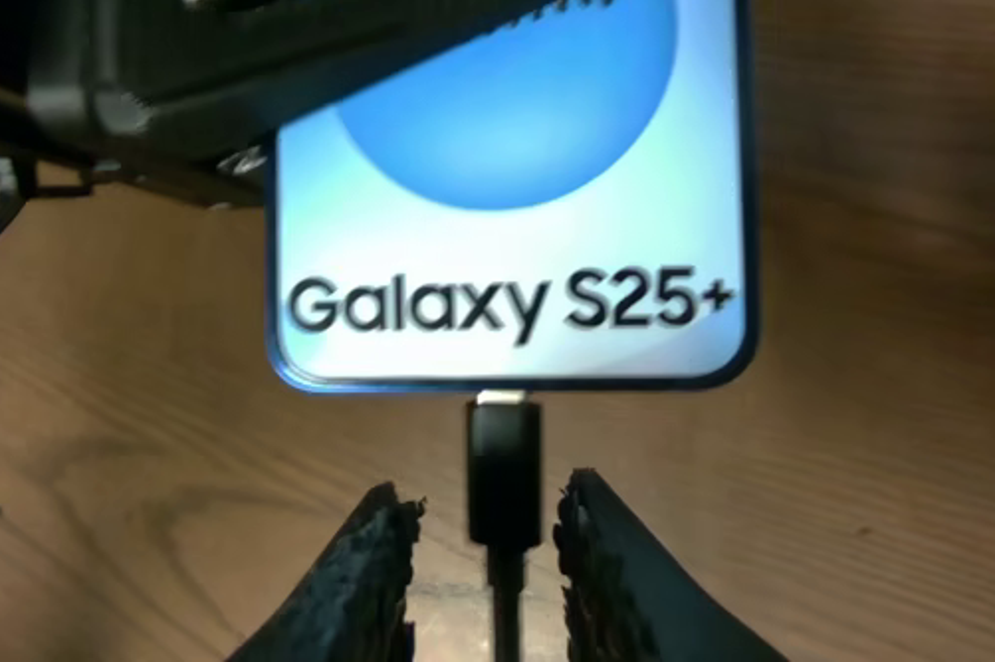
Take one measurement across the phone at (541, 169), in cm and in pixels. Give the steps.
Actual span ≈ 7.0 cm
Opposite edges: (271, 172), (752, 168)
Span in the image = √((752 − 271)² + (172 − 168)²) = 481 px
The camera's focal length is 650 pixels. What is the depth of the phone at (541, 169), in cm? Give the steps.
Depth = focal length × actual span / span in the image = 650 × 7.0 / 481 = 9.5 cm
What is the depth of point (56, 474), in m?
0.375
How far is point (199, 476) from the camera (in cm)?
34.6
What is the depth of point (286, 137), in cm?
9.5
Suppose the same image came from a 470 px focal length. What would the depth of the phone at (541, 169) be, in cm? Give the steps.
Depth = focal length × actual span / span in the image = 470 × 7.0 / 481 = 6.8 cm
